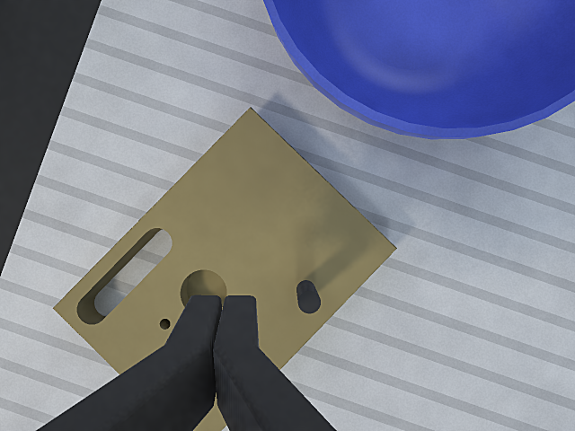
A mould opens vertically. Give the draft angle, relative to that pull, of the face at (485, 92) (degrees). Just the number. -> 42
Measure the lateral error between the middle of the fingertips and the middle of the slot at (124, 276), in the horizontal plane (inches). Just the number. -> 2
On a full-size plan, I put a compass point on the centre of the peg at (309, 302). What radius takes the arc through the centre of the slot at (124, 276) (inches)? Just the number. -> 3
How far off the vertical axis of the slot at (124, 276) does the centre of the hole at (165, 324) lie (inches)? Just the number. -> 1
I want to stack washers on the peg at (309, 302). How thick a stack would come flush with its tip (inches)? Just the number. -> 1
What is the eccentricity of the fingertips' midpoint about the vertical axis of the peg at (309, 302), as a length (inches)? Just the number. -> 1
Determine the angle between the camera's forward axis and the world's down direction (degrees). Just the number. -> 2
